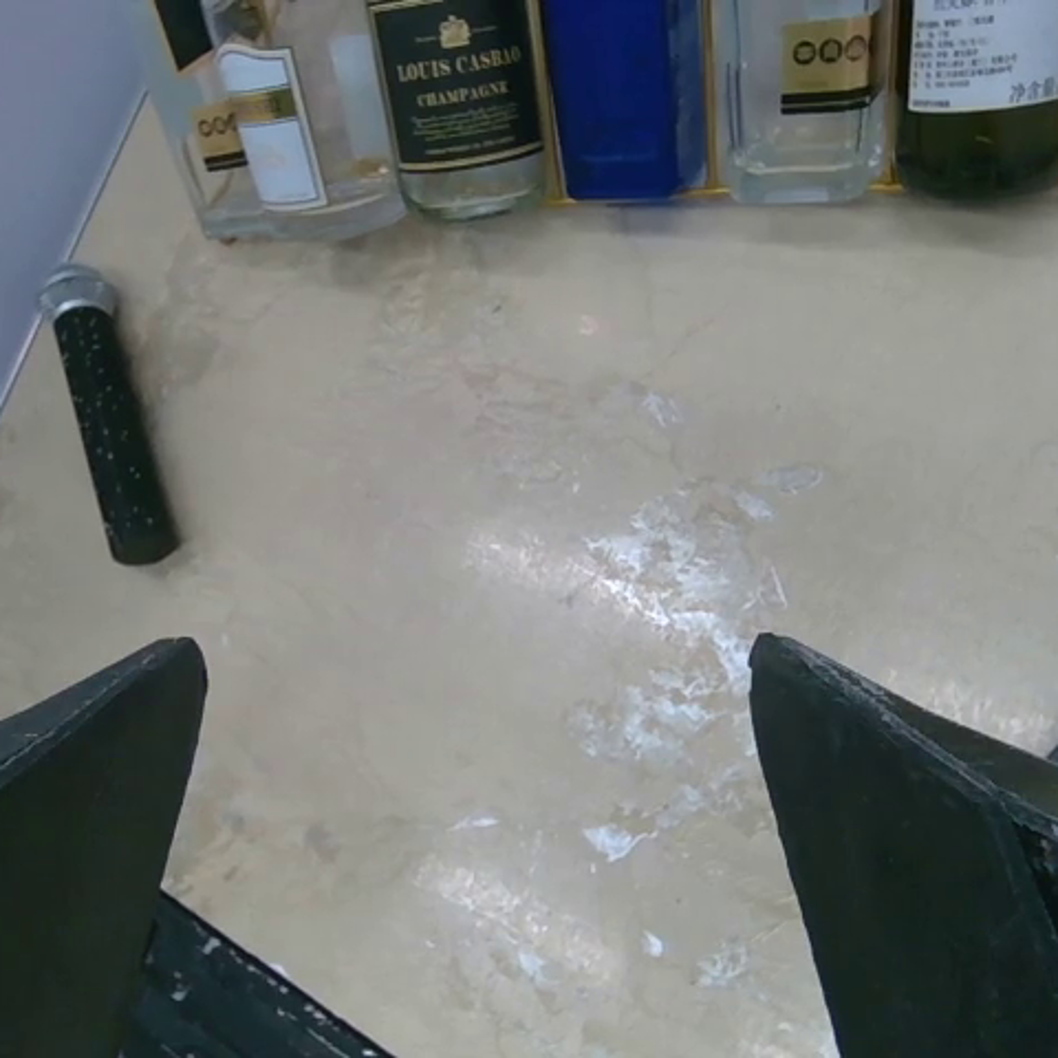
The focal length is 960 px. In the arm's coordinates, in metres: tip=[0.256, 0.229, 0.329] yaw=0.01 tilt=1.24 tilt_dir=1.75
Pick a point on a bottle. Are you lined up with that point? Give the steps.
Bottle: pixel (1001, 54)
Where the gripper would land if lowered vertically: (796, 851)
Gap right in the picture ≈ 0.131 m
Gap up in the picture ≈ 0.280 m
Picture right, in the arm's axes = (cos(yaw), sin(yaw)) = (cos(0.01), sin(0.01)) = (1.000, 0.010)
Picture up, in the arm's axes = (-sin(yaw), cos(yaw)) = (-0.010, 1.000)
Move = gap right × picture right + gap up × picture up = 0.131 × (1.000, 0.010) + 0.280 × (-0.010, 1.000) = (0.128, 0.281) m
Target = tip + move = (0.256, 0.229) + (0.128, 0.281) = (0.384, 0.510) m
Distance to move = √(0.128² + 0.281²) = 0.309 m
Lined up (within 0.02 m)? 0.309 ≥ 0.02, so no
